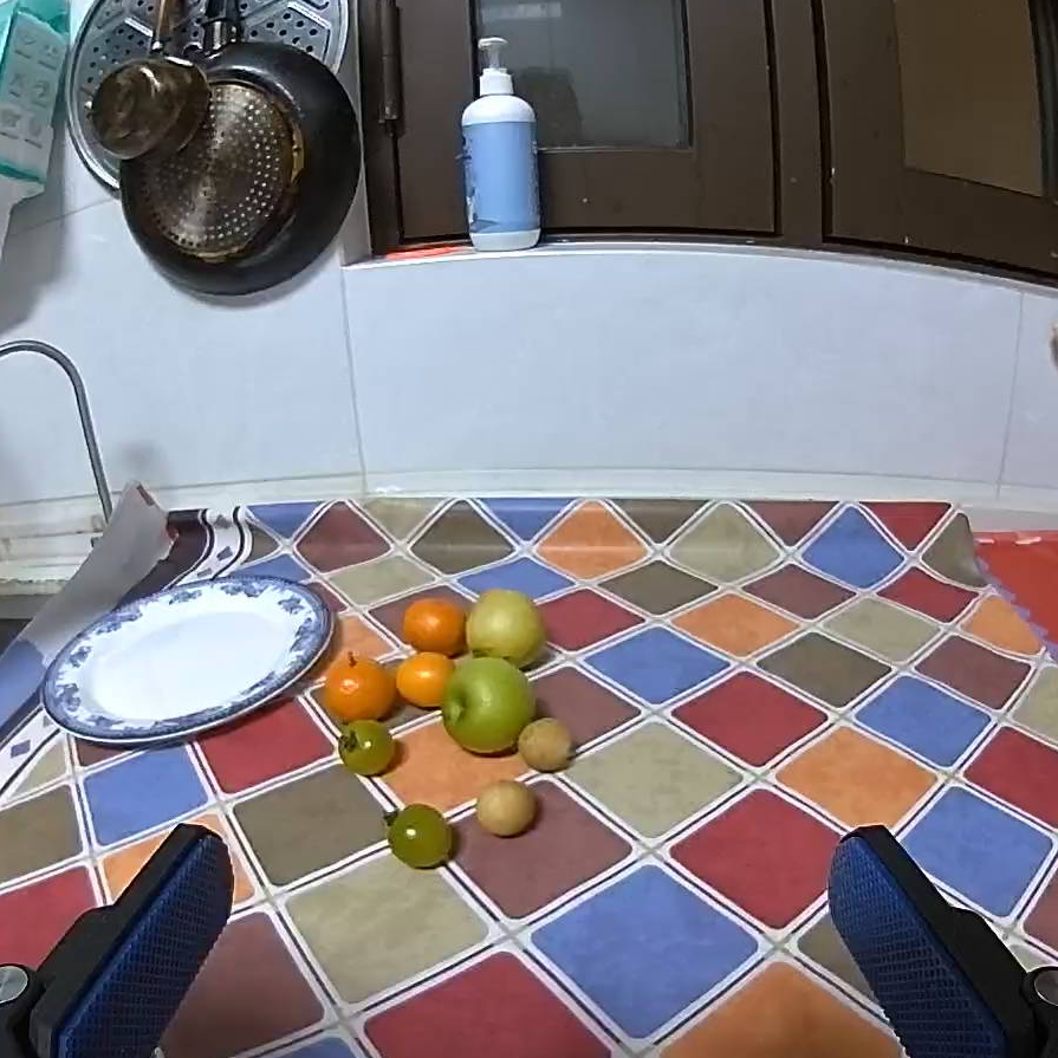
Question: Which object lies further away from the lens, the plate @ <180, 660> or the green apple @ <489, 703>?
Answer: It would be the plate.

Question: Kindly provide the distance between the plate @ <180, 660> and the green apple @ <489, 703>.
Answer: roughly 10.1 inches

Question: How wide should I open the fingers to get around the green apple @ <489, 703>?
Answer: Around 1.8 inches, I'd say.

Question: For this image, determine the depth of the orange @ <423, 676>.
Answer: It's about 16.3 inches away.

